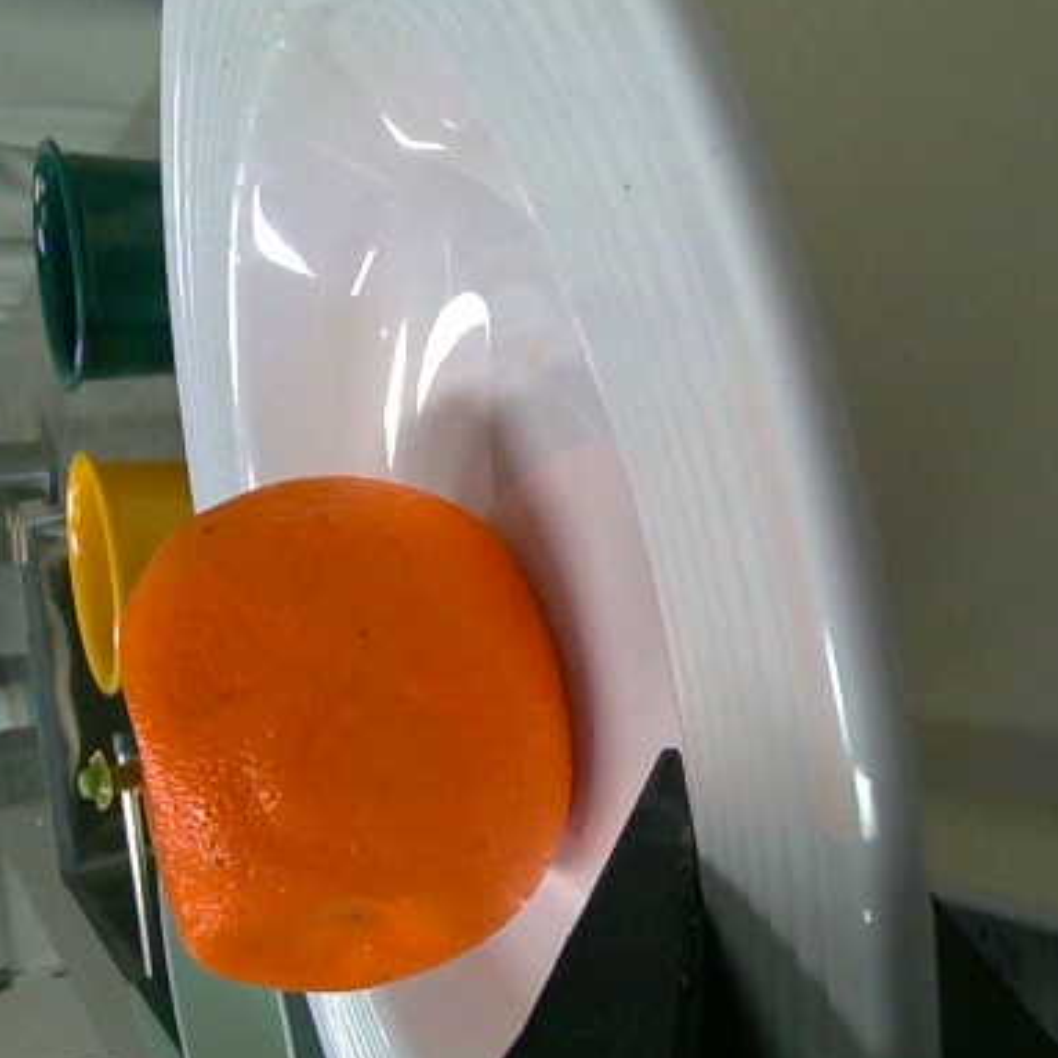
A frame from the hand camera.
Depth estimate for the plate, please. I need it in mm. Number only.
69

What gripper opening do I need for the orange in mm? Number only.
54

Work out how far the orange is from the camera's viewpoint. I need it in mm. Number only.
133

